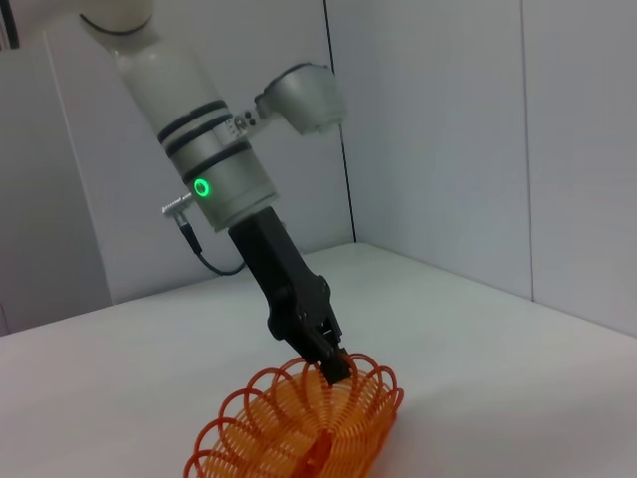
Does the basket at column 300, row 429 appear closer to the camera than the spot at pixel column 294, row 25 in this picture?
yep
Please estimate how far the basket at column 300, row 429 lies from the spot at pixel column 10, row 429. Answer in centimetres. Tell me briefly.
Somewhere around 28.9 centimeters.
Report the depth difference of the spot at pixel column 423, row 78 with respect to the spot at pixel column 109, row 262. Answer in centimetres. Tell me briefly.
About -12.0 centimeters.
